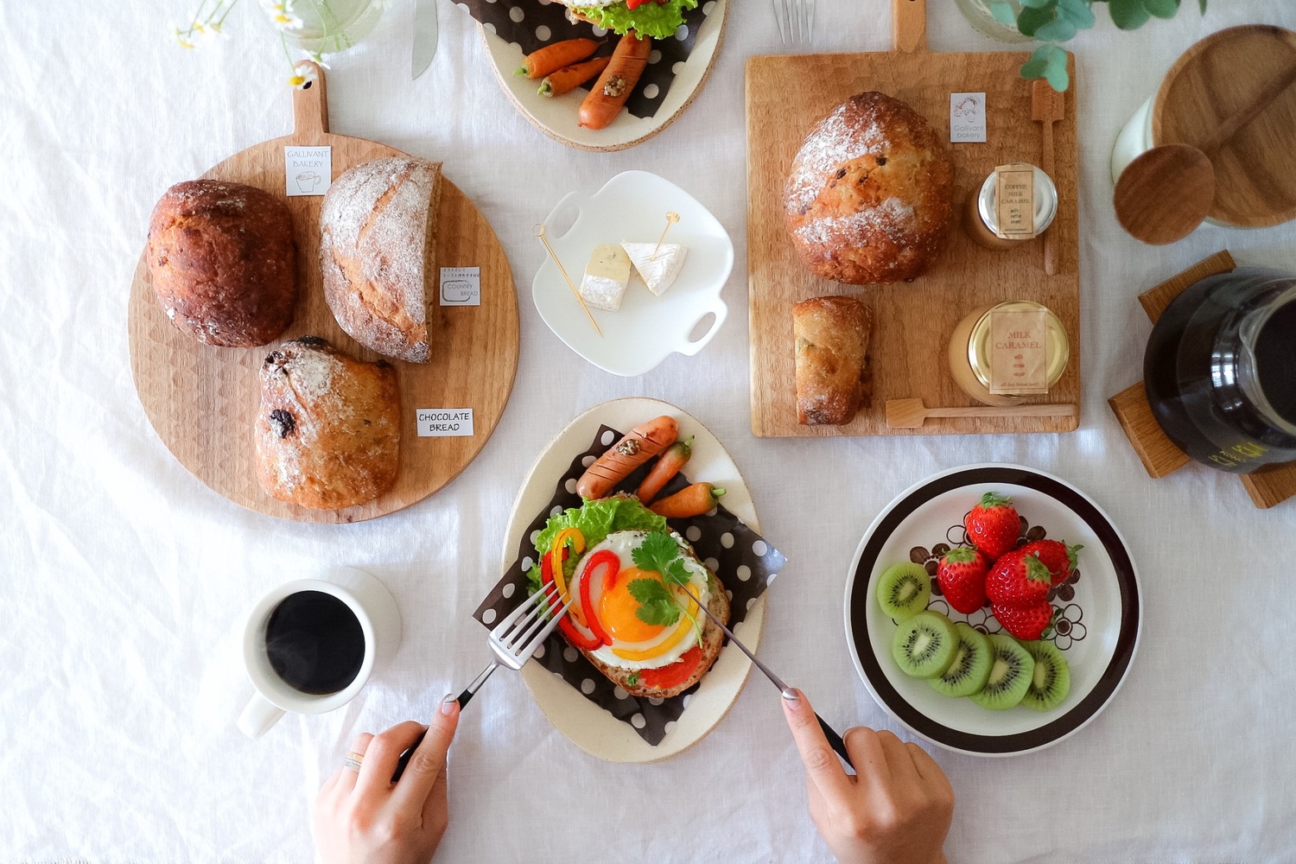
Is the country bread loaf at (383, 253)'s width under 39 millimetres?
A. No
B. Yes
A.
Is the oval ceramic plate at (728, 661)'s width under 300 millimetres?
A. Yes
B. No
A.
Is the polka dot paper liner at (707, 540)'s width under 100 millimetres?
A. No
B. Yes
A.
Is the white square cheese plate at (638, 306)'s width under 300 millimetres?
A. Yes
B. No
A.
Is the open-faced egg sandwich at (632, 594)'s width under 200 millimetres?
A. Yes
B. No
A.
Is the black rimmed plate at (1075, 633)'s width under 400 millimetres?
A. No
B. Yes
B.
